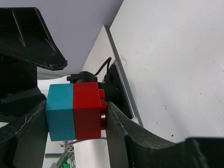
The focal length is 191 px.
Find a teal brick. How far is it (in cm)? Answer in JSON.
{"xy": [60, 112], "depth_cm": 12.7}
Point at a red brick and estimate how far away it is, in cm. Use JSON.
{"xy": [88, 110], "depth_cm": 12.7}
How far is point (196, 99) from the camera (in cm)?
32.1
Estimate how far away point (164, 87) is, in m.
0.397
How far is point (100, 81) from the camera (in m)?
0.700
